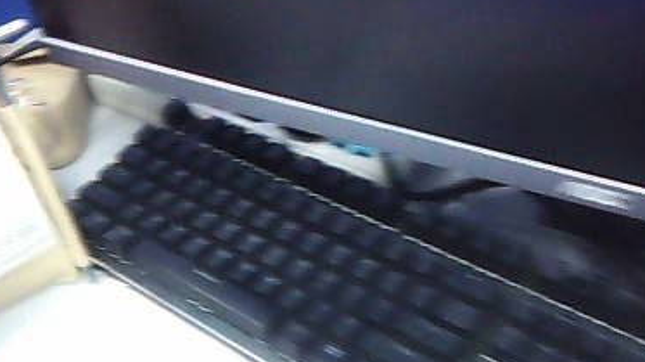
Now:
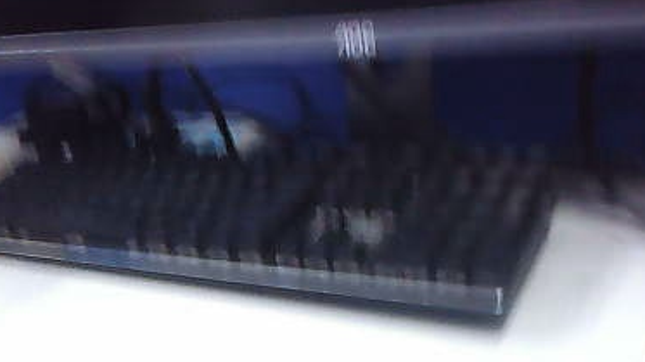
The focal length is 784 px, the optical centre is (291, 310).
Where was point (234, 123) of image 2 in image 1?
hidden
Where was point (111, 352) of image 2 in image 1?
out of view
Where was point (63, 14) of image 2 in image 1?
[205, 46]
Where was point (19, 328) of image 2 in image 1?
out of view
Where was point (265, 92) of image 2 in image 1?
hidden
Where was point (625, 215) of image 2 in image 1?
out of view
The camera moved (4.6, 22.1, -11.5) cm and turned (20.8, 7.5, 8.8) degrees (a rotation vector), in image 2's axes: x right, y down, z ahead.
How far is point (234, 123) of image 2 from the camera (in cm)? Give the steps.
Same point in image 1: hidden, so can't triangulate
Depth ≈ 68.7 cm
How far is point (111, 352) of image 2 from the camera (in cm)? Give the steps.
Same point in image 1: out of view, so can't triangulate
Depth ≈ 45.7 cm
